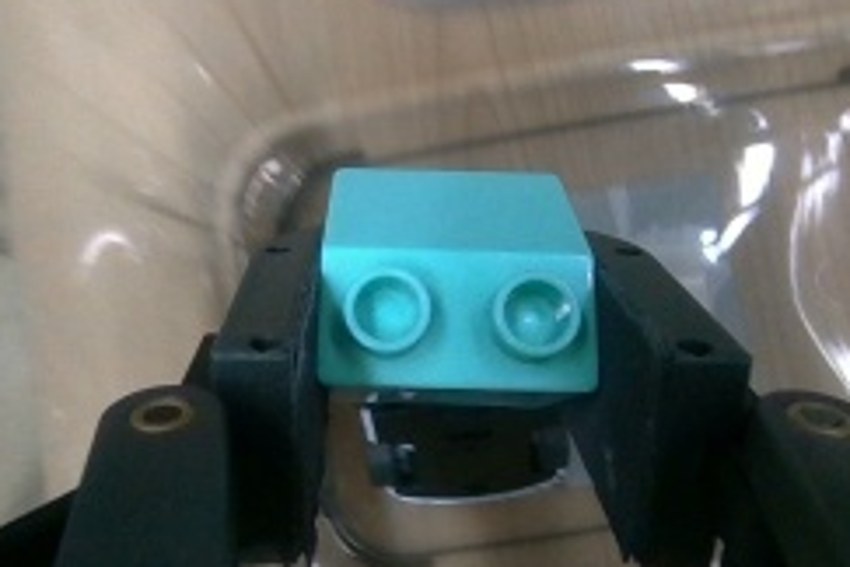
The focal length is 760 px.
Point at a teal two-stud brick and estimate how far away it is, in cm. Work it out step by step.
Position in the image: (456, 257)
Opposite edges: (324, 282), (590, 289)
Size in the image = √((590 − 324)² + (289 − 282)²) = 266 px
True size ≈ 3.4 cm
Depth = focal length × true size / size in the image = 760 × 3.4 / 266 = 9.7 cm
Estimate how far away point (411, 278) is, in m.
0.10
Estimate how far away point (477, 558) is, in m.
0.19
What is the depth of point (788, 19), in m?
0.19
